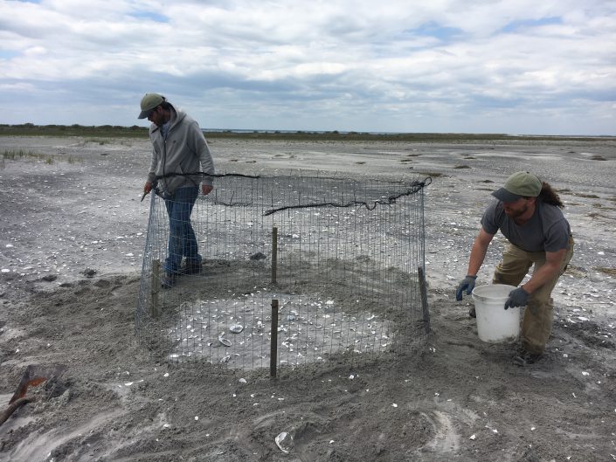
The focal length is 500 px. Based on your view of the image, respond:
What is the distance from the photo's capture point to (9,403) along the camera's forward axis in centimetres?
393

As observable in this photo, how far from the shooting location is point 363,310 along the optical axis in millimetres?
5668

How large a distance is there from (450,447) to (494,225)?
2121 mm

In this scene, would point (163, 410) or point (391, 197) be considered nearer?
point (163, 410)

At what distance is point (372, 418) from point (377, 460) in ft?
1.43

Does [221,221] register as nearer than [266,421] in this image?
No

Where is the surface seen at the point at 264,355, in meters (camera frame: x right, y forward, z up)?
(-0.41, 4.67, -1.16)

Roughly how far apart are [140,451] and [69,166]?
54.8 feet

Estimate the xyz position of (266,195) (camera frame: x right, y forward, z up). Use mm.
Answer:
(-953, 11602, 831)

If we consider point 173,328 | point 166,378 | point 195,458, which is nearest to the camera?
point 195,458

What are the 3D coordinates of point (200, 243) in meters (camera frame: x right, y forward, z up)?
(-1.75, 8.12, -0.20)

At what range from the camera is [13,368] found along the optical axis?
441 cm

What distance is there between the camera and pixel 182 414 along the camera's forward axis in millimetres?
3779

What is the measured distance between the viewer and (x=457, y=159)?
90.4 ft

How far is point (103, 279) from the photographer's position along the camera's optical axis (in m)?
6.59

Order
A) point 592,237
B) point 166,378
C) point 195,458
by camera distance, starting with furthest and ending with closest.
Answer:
1. point 592,237
2. point 166,378
3. point 195,458

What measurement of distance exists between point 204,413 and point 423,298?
8.27ft

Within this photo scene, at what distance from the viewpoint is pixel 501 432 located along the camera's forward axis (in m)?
3.65

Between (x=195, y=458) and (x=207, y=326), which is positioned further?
(x=207, y=326)

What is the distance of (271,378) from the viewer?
423 centimetres

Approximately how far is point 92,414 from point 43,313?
89.0 inches

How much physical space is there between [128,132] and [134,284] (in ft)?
209

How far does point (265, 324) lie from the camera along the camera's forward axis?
5277 millimetres
